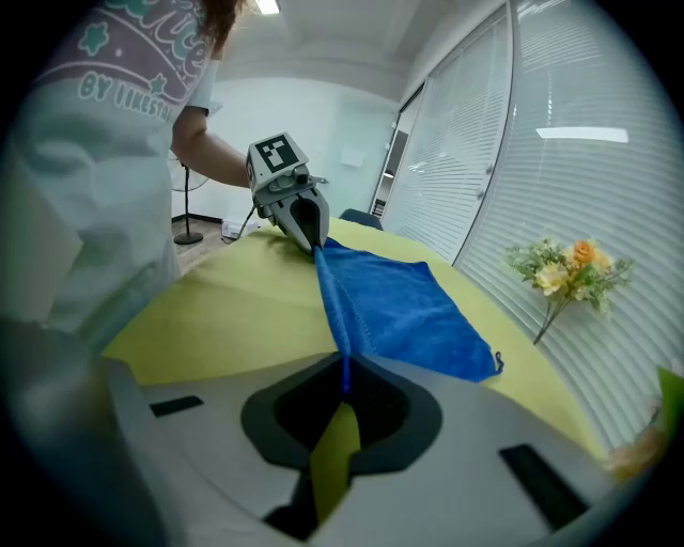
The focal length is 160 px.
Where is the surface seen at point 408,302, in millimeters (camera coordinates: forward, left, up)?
(194, -81, -37)

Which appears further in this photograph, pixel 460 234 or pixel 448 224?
pixel 448 224

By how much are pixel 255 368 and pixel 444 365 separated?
16.6 centimetres

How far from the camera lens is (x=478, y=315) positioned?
0.246 m

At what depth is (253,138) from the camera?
1.780 meters

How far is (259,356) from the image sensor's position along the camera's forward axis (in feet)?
0.335

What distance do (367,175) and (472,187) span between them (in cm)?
192.3

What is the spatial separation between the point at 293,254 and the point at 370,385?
8.98 inches

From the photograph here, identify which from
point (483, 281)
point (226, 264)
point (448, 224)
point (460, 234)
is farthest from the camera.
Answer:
point (448, 224)

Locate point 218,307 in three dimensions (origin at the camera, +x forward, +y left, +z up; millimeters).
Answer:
(126, 115, -31)

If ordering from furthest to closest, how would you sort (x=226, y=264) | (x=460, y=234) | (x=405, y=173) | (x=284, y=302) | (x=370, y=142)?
(x=370, y=142), (x=405, y=173), (x=460, y=234), (x=226, y=264), (x=284, y=302)

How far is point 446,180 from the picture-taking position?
0.644m

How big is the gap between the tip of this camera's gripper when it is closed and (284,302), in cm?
7.9

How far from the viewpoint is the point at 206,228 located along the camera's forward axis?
2.179 meters

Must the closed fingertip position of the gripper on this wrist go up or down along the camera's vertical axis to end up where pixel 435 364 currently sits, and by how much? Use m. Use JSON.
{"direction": "down", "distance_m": 0.036}

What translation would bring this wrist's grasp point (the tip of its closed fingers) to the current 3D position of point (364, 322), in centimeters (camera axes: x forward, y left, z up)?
(4.6, -2.7, 0.6)

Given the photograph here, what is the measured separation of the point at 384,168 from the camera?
2.005 meters

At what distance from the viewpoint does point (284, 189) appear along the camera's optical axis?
235 mm

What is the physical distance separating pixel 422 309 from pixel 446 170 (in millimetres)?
831

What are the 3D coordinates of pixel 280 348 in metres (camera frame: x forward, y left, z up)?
(0.114, 0.049, -0.058)

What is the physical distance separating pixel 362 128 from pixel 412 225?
73.74 inches

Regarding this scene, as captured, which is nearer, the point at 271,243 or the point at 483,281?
the point at 271,243

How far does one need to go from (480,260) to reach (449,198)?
1.150ft

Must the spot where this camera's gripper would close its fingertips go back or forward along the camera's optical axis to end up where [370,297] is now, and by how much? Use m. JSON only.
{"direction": "forward", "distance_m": 0.082}

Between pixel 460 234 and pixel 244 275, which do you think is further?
pixel 460 234

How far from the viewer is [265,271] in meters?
0.198

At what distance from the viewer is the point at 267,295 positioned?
0.161m
